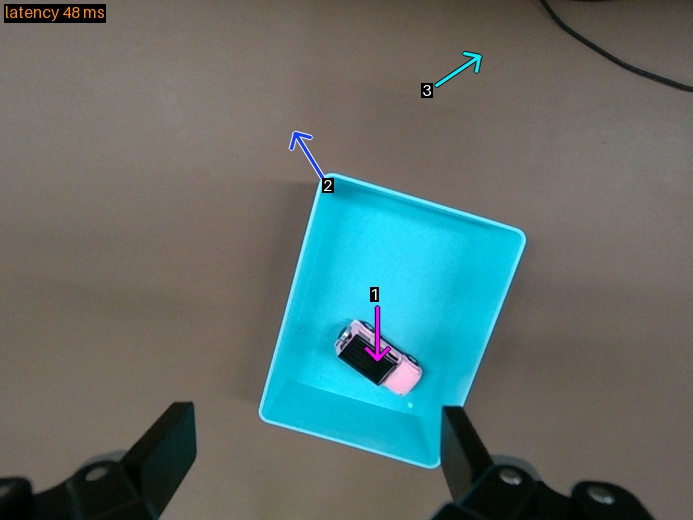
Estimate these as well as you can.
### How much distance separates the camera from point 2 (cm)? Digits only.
54.8

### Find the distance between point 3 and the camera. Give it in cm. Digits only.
52.0

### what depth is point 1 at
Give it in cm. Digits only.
54.7

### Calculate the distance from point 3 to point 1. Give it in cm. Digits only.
40.4

